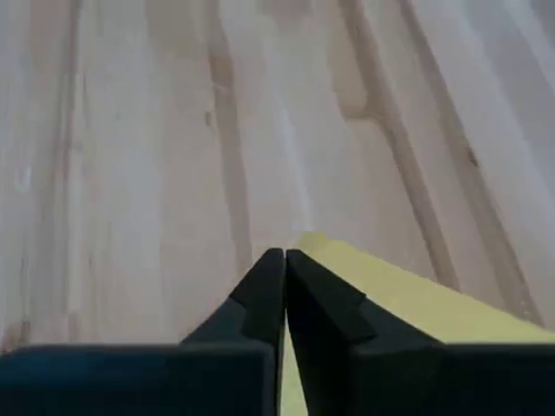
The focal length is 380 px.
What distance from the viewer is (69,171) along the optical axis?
0.732ft

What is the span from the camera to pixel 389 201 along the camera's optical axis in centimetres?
24.9

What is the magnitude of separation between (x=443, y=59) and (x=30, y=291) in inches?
13.06

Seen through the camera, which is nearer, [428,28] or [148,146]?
[148,146]

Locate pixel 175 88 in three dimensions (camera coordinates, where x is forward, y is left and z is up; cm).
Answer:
(25.7, 7.2, 8.4)

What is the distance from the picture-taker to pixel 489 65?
1.016 feet

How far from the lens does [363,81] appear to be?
284 millimetres

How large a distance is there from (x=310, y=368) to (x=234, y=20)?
0.28 meters

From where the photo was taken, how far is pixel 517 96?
0.989 feet

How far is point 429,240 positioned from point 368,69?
137 mm

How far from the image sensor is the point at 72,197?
21.7 cm

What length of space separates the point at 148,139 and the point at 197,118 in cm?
3.6

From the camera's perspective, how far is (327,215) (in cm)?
23.9

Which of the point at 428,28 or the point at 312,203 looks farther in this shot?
the point at 428,28

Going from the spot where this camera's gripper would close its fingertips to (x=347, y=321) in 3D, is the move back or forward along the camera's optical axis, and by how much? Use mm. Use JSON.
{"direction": "back", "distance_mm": 44}

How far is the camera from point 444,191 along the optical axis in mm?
259

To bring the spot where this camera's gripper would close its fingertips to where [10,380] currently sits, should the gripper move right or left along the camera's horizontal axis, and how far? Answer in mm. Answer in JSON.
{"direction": "left", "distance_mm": 26}

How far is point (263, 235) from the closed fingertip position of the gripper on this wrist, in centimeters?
11.8

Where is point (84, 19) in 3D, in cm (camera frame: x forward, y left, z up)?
(26.8, 14.4, 14.2)

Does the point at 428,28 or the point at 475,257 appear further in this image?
the point at 428,28

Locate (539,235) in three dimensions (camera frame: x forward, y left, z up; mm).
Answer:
(256, -171, -18)

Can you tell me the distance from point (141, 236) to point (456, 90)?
253 millimetres

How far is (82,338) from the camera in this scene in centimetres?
19.0

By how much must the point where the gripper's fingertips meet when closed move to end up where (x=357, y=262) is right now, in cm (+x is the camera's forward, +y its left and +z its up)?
(12.1, -4.6, -1.4)

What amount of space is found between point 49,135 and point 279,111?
153mm
